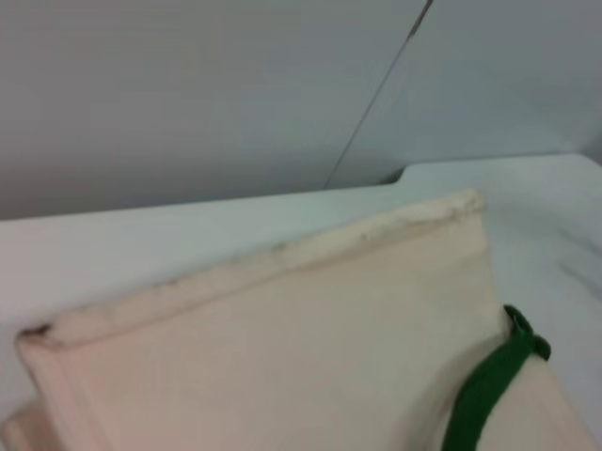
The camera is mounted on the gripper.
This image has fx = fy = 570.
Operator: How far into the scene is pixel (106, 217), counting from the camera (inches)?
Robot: I'd estimate 12 in.
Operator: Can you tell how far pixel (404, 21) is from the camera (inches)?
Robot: Roughly 15 in.
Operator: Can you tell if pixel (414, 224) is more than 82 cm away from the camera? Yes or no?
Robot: no
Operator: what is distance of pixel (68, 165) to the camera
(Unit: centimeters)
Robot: Approximately 32 cm.
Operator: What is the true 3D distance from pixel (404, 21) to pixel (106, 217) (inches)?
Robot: About 9 in, straight-line.
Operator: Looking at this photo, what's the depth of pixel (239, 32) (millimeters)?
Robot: It's roughly 321 mm from the lens.
